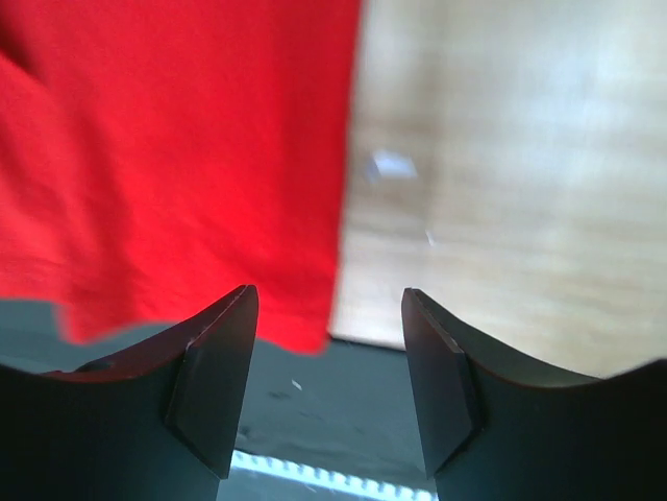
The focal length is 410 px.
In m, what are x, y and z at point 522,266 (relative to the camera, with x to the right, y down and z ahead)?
(0.081, 0.007, 0.175)

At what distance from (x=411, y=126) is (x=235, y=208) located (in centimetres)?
8.7

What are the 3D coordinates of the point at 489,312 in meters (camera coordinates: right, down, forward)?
(0.072, 0.029, 0.189)

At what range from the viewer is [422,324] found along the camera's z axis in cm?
11.8

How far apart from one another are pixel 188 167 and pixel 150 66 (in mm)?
43

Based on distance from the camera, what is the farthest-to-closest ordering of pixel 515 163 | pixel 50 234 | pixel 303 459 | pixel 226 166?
1. pixel 303 459
2. pixel 50 234
3. pixel 226 166
4. pixel 515 163

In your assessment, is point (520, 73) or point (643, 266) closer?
point (520, 73)

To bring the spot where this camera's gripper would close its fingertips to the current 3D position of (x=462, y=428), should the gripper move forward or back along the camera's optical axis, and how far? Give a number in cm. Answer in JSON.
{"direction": "back", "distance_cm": 6.8}

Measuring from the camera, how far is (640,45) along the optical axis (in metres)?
0.131

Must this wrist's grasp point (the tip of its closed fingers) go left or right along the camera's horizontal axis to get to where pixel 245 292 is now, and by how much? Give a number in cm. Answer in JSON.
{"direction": "left", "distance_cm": 2.7}

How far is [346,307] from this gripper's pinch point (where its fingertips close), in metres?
0.057

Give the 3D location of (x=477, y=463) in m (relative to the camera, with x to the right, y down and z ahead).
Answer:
(0.026, 0.038, 0.073)

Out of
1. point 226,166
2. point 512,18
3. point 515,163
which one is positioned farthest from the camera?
point 226,166

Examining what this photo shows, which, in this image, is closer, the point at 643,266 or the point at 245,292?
the point at 245,292

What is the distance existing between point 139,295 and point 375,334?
13.1 cm

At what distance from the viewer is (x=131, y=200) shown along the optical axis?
198 millimetres

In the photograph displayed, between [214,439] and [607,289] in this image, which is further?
[607,289]

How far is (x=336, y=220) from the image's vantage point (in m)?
0.182

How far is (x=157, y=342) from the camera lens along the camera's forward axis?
0.091 metres

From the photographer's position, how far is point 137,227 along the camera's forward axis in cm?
20.4

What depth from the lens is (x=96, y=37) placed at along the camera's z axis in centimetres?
16.3

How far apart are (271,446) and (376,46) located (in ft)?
0.799

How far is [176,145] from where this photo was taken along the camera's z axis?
0.180m

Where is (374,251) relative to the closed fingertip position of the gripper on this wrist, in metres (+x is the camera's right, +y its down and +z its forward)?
(0.021, -0.018, 0.037)

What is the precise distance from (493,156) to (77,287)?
227 mm

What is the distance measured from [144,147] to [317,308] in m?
0.110

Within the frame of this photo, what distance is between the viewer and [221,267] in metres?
0.205
